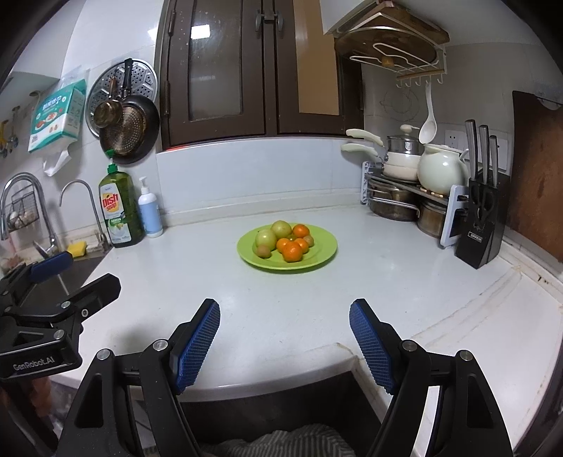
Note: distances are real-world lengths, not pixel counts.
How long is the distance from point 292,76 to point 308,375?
836 mm

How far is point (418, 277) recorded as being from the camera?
36.4 cm

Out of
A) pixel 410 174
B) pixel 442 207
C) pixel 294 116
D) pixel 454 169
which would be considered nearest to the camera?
pixel 454 169

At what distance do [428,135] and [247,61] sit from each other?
640 mm

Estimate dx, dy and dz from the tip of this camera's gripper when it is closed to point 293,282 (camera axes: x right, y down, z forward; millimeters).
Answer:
(15, 34, 247)

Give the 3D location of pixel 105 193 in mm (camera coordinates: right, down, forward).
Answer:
(-499, -134, 440)

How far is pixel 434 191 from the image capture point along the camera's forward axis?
458 mm

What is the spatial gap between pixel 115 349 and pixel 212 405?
16.6 centimetres

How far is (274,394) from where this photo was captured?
8.77 inches

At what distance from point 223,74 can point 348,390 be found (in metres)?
0.91

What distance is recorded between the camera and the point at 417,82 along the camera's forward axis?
47.0cm

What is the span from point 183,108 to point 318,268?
2.156 ft

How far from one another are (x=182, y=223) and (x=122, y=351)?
19.64 inches

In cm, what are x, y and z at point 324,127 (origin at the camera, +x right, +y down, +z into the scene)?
(14.9, -42.6, 71.3)

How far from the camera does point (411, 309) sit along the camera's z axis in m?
0.29

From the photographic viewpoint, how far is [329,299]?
12.99 inches

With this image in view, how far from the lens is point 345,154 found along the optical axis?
2.331 ft

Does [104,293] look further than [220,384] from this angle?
No

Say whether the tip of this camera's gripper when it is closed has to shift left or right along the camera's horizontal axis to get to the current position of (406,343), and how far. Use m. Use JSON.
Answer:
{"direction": "right", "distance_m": 0.049}

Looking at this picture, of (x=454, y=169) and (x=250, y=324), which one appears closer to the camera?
(x=250, y=324)

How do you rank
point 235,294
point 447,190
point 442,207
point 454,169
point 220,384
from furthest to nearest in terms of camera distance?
point 442,207 > point 447,190 > point 454,169 > point 235,294 > point 220,384

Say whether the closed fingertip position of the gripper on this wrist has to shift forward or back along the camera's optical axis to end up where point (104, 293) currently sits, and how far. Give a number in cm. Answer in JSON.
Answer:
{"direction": "back", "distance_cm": 3.1}

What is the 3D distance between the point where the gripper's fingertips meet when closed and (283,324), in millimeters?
177

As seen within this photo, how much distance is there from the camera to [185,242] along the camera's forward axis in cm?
53.7

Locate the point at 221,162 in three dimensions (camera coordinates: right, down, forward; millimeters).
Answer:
(-198, -246, 624)

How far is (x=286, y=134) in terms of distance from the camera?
69.4 centimetres

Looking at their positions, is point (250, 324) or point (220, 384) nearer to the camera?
point (220, 384)
